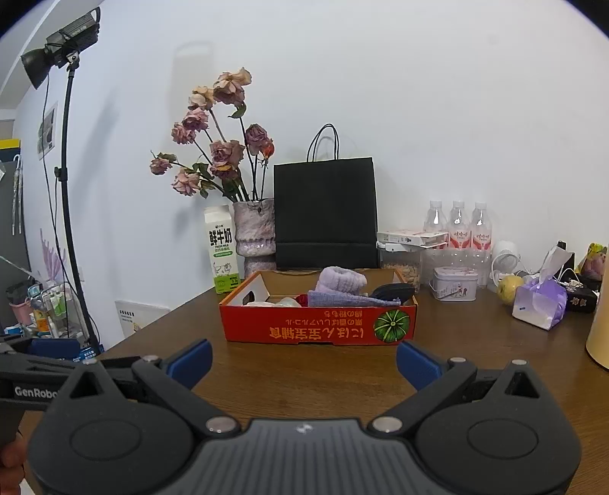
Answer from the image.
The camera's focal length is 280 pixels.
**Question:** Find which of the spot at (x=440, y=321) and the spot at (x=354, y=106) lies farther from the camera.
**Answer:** The spot at (x=354, y=106)

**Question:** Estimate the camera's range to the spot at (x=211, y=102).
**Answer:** 0.58 metres

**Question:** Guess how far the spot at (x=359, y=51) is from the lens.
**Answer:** 0.60 metres

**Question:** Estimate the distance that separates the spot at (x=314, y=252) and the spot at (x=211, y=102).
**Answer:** 0.46 metres

